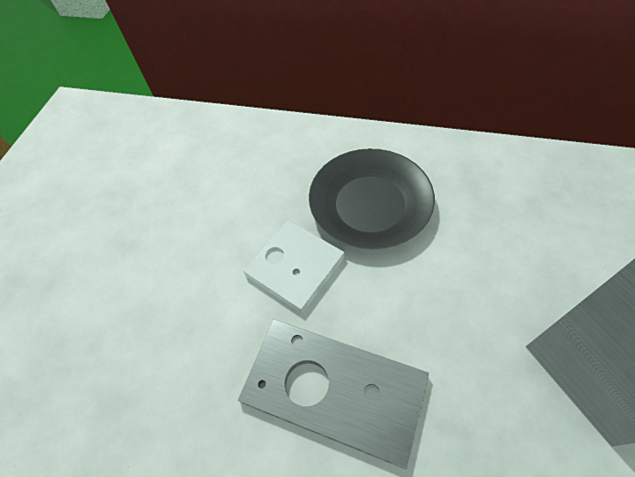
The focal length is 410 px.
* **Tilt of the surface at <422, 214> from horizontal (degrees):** 31°
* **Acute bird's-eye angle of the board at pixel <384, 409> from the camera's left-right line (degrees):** 20°
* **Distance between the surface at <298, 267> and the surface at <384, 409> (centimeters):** 19.0 centimeters
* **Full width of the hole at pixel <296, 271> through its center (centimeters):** 1.0 centimeters
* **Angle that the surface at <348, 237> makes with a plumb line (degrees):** 59°
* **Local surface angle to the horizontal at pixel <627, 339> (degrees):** 90°
